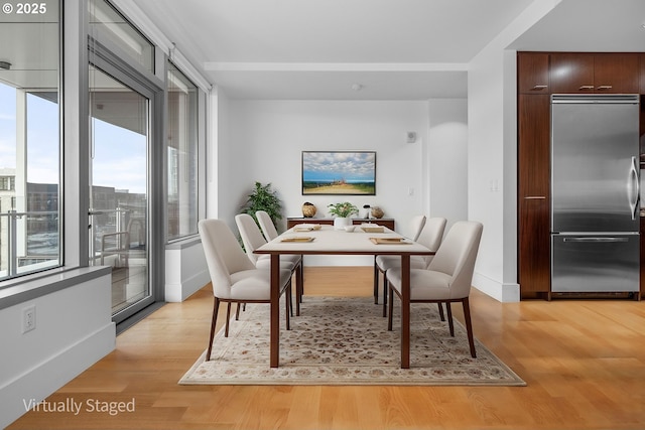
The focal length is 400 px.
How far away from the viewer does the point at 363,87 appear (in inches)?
213

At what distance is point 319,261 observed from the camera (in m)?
6.27

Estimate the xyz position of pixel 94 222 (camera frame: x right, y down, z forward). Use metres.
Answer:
(-1.65, 0.05, 2.88)

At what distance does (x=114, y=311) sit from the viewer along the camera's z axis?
3.18 metres

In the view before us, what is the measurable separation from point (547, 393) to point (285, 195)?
4737 mm

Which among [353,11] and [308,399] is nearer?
[308,399]

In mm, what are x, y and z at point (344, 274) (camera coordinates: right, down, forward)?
(302, 828, 5562)

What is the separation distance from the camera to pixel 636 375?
2.26m

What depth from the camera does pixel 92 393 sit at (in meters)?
2.02

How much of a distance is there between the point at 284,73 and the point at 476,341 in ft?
12.1

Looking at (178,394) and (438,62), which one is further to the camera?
(438,62)

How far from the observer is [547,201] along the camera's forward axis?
3.95 m

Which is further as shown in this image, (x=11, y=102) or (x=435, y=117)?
(x=435, y=117)

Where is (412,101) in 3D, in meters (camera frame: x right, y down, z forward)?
(1.40, -1.77, 6.21)

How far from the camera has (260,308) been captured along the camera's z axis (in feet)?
12.1

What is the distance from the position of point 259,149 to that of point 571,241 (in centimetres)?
435

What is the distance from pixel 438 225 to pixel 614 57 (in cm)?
265

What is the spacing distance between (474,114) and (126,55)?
11.8 feet

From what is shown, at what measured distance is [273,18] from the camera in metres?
3.61

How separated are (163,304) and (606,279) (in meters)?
4.36

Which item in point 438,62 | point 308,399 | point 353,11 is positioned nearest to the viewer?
point 308,399

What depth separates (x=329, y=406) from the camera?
6.22ft

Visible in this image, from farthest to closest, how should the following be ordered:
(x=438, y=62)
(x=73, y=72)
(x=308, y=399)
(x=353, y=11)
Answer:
(x=438, y=62), (x=353, y=11), (x=73, y=72), (x=308, y=399)
